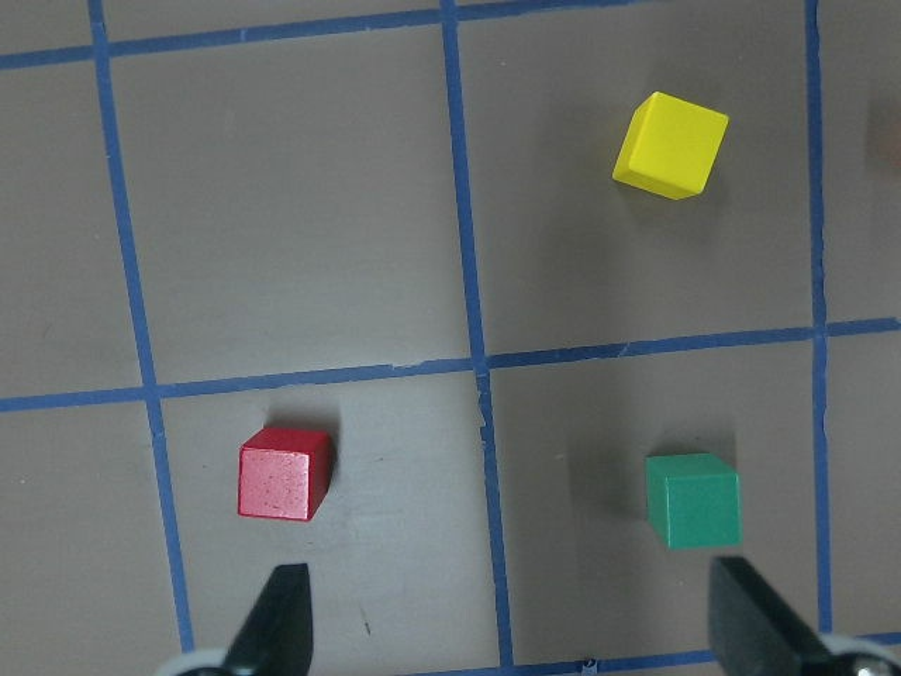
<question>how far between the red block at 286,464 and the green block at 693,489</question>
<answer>10.4 inches</answer>
